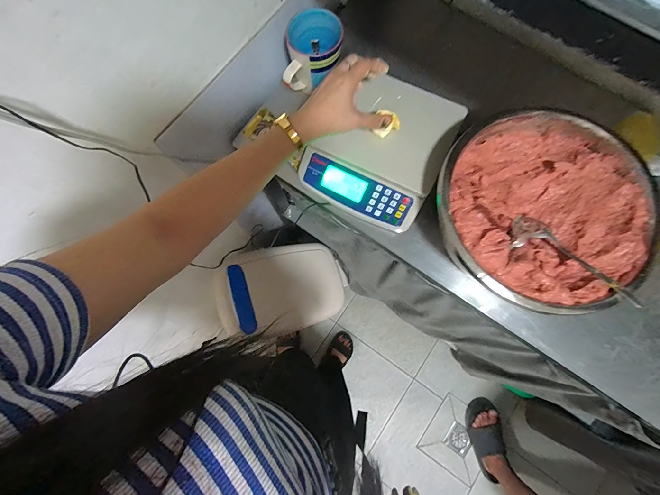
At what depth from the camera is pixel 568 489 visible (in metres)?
1.206

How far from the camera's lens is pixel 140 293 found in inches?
11.23

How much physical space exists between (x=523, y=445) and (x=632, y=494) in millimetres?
344

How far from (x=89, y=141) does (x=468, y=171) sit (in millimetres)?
502

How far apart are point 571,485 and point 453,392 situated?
1.945 feet

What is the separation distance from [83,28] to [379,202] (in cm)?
41.1

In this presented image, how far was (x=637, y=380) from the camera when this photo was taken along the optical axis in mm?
467

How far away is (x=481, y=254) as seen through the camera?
0.382 metres

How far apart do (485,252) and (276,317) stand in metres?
0.533

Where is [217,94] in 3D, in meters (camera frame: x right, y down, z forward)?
(-0.183, -0.249, 0.482)

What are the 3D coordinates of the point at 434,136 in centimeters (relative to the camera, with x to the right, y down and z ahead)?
(17.0, -18.0, 48.1)

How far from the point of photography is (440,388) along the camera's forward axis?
1.220 metres

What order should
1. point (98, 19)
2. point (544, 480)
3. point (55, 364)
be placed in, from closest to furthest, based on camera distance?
1. point (55, 364)
2. point (98, 19)
3. point (544, 480)

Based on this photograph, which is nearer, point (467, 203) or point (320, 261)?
point (467, 203)

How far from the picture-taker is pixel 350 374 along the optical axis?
123.7 centimetres

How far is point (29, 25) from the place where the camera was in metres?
0.263

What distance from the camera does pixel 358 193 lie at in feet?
1.652

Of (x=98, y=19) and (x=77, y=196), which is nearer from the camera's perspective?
(x=98, y=19)

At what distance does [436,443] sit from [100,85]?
4.797 ft

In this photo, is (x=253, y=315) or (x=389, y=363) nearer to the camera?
(x=253, y=315)

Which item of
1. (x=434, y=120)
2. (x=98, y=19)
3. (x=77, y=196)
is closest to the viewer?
(x=98, y=19)

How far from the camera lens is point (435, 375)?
1.230 m

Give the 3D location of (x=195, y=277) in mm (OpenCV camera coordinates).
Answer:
(-323, 71, 708)
